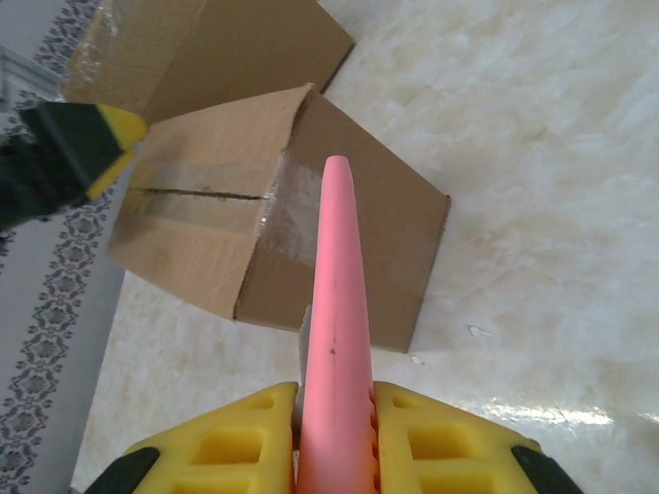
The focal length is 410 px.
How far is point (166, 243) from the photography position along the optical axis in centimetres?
28.2

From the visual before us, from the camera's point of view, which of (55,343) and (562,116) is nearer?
(562,116)

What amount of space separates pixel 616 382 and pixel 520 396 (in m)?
0.05

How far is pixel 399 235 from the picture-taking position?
0.958 feet

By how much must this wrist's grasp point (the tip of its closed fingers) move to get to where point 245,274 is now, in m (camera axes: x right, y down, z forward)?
(-0.043, -0.024, 0.113)

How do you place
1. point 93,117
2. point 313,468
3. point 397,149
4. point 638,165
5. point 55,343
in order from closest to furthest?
point 313,468 < point 638,165 < point 93,117 < point 397,149 < point 55,343

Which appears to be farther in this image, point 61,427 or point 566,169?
point 61,427

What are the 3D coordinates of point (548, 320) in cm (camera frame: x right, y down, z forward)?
(14.0, 4.4, 25.7)

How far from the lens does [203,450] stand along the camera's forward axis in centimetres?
6.7

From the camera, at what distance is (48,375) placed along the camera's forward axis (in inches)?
27.96

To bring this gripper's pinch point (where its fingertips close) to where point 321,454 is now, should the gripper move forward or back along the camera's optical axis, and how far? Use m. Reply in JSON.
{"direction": "back", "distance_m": 0.025}

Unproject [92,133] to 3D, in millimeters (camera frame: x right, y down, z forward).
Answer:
(-161, -80, 272)

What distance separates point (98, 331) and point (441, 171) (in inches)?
28.78

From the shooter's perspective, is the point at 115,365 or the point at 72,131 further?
the point at 115,365

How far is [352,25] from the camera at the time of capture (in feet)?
1.66

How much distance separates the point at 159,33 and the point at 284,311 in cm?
32.1

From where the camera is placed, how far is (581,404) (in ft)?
0.76

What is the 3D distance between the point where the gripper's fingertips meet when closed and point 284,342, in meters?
0.33

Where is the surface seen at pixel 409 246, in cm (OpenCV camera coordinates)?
(5.9, -0.4, 30.1)

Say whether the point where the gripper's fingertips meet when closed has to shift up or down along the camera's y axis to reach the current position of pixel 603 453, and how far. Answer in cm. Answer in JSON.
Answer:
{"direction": "down", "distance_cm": 7.5}

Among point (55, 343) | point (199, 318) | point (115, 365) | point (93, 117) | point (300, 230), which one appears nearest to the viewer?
point (300, 230)

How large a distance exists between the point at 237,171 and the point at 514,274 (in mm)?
198

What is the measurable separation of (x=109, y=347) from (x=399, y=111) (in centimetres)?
62.3

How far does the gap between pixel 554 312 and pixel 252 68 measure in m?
0.38

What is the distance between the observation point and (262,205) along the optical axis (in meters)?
0.21

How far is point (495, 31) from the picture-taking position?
1.164 feet

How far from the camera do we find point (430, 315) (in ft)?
1.03
